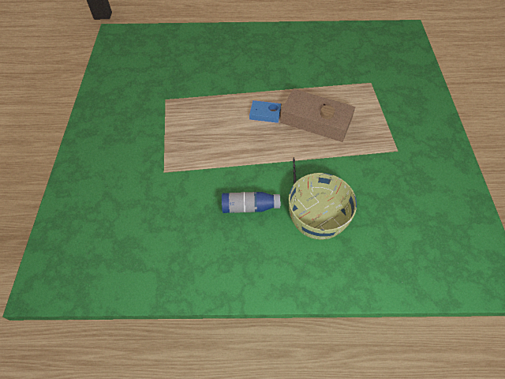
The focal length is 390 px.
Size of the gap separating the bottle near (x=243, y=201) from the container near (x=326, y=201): 2 centimetres
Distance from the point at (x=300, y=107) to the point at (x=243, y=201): 29 centimetres
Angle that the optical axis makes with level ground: 57°
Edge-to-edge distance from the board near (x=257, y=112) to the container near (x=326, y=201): 21 centimetres
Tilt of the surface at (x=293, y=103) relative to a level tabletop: 0°
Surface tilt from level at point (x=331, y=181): 85°
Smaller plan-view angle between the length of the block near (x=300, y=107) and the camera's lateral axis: 24°
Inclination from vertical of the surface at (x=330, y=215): 90°
